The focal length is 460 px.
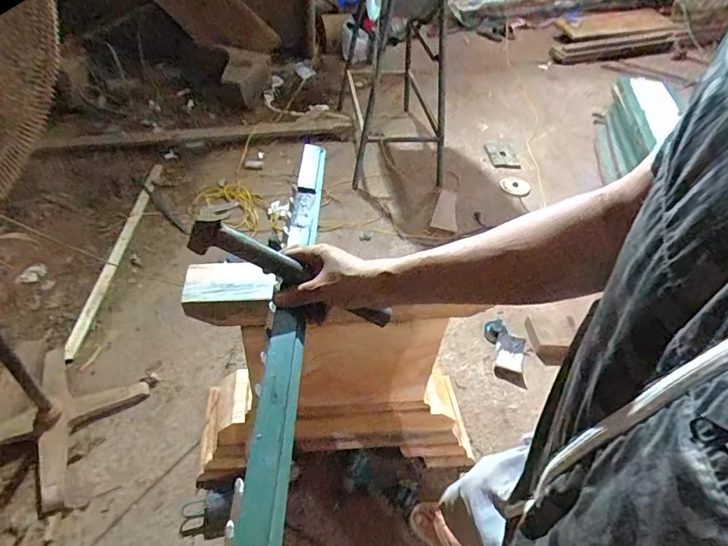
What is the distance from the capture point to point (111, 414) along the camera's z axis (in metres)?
1.302

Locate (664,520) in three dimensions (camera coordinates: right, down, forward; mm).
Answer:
(122, 101, 200)

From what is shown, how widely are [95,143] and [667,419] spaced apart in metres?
2.425

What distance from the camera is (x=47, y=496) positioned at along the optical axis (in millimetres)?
1125

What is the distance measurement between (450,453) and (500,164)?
1.639 meters

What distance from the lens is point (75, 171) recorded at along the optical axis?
2003 mm

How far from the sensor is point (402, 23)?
2.323 metres

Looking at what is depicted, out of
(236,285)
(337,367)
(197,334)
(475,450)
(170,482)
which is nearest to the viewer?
(236,285)

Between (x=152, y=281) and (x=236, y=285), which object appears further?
(x=152, y=281)

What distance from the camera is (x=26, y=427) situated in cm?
122.7

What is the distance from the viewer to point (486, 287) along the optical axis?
1.568 feet

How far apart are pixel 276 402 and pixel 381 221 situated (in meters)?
1.710

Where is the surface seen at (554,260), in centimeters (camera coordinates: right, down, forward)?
(17.6, -1.2, 44.9)

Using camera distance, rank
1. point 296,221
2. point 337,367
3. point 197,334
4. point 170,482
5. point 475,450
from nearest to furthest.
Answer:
point 296,221 < point 337,367 < point 170,482 < point 475,450 < point 197,334

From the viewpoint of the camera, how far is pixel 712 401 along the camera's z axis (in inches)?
7.81

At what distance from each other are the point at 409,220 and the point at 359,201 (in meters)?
0.255

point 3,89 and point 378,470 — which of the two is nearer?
point 378,470

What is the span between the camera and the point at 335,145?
2528 millimetres

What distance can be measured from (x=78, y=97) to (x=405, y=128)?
5.789 ft

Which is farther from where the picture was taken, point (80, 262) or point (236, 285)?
point (80, 262)

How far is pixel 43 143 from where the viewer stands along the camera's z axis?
1.898 m

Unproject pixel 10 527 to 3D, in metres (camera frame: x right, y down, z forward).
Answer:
(-0.892, 0.643, 1.084)

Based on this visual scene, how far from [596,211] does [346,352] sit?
0.714 meters
